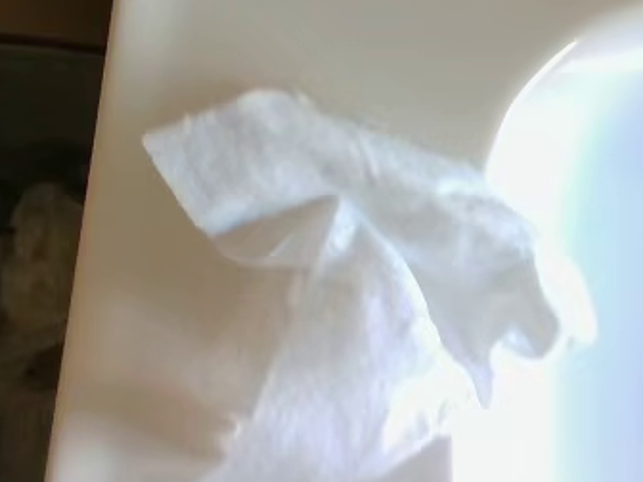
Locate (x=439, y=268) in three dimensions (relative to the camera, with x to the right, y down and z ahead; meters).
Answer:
(0.030, 0.007, 0.288)

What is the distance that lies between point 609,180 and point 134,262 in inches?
6.55

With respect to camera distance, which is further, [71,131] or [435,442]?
[71,131]

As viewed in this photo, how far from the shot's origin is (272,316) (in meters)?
0.29

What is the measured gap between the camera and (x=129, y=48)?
31.4 centimetres

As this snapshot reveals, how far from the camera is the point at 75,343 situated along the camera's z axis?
1.019 ft

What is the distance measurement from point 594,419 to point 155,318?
0.18 meters

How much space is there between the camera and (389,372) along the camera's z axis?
280mm

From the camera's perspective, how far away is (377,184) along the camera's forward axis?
28.5cm

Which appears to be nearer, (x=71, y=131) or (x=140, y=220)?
(x=140, y=220)

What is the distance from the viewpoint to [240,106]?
0.930ft

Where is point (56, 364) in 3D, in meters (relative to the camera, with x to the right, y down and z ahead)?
(-0.206, 0.096, 0.918)

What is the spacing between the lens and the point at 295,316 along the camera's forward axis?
0.28 m

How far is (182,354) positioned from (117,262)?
30mm

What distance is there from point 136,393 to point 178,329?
2.0 centimetres

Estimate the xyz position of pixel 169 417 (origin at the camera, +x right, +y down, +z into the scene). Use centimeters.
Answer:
(-4.0, 4.7, 31.0)

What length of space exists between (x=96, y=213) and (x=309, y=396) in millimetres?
79

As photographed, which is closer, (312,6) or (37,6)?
(312,6)

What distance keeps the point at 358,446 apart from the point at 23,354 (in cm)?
68.4

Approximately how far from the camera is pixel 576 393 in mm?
403

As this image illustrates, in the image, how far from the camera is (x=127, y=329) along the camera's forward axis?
0.31 metres
